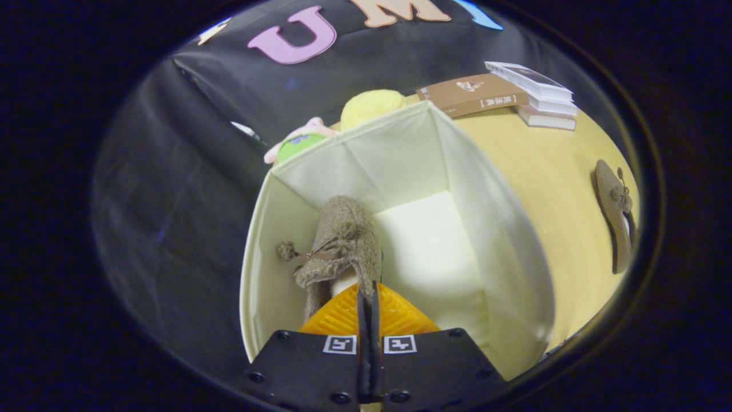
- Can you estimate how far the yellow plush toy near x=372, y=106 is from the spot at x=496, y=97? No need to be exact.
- 28 centimeters
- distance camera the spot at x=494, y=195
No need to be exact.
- 10 centimeters
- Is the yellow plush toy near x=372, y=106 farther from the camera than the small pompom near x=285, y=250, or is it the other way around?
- The yellow plush toy
